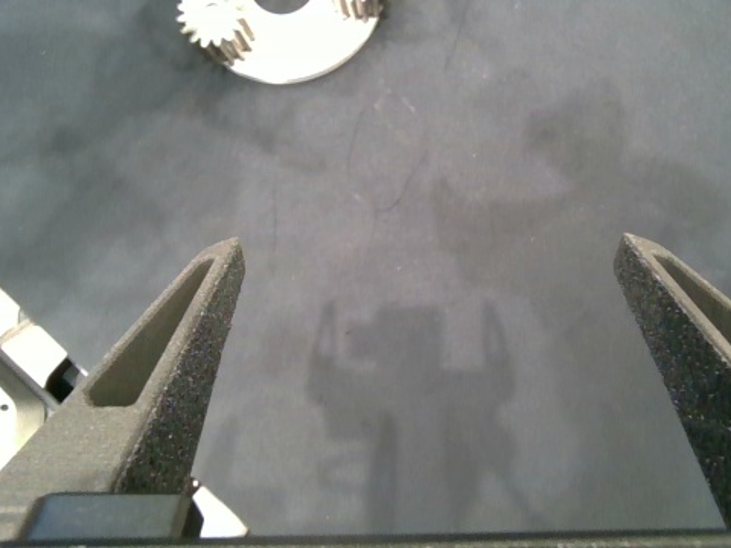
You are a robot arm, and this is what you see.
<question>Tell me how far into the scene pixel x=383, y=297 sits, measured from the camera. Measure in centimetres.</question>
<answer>32.4 cm.</answer>
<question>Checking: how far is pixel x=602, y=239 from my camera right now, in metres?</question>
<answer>0.311 m.</answer>
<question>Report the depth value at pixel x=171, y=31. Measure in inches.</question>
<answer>13.7 in.</answer>
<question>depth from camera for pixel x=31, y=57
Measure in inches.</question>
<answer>14.1 in.</answer>
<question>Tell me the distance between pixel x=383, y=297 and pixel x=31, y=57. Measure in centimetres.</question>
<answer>30.1 cm.</answer>
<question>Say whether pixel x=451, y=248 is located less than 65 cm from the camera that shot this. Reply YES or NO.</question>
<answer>YES.</answer>
